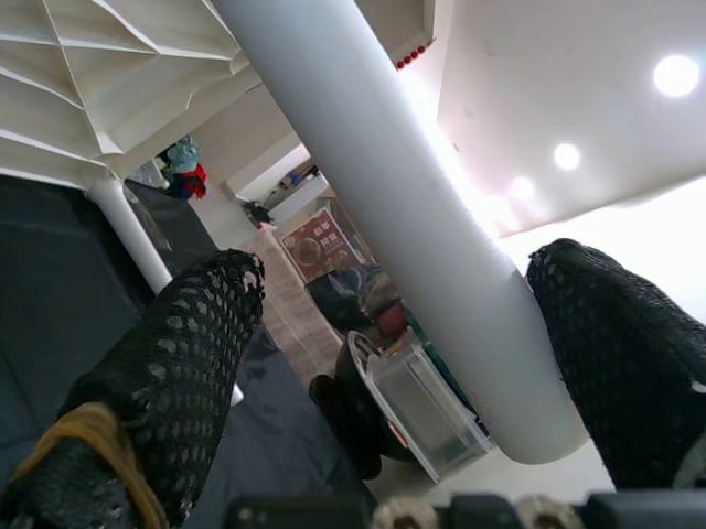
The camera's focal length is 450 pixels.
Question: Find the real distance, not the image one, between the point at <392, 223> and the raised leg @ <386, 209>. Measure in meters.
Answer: about 0.003 m

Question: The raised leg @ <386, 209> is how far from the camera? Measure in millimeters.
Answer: about 95 mm

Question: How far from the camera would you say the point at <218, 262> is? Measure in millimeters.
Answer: about 89 mm

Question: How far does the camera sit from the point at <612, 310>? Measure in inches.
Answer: about 2.8 in

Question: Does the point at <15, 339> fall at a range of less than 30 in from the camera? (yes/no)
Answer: yes

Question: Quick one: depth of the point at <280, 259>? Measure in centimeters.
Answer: about 133.4 cm

